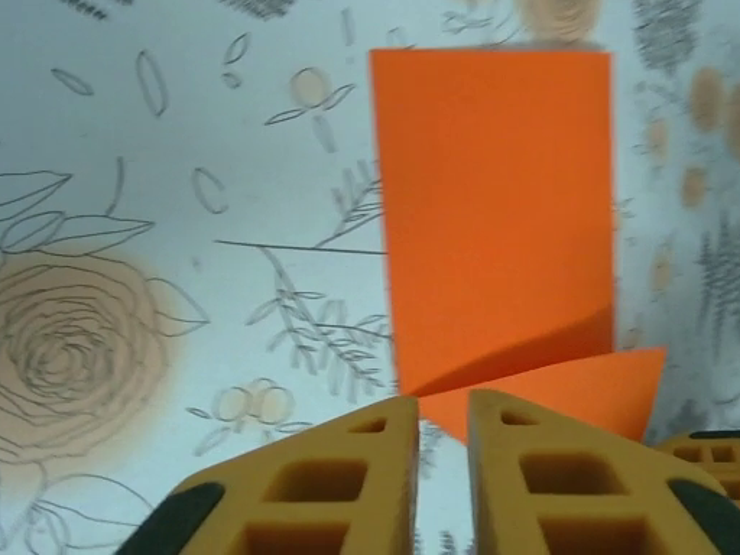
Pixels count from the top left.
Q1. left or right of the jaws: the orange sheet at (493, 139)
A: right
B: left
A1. A: right

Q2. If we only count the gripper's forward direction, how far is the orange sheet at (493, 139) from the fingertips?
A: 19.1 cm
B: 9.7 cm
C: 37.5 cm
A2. B: 9.7 cm

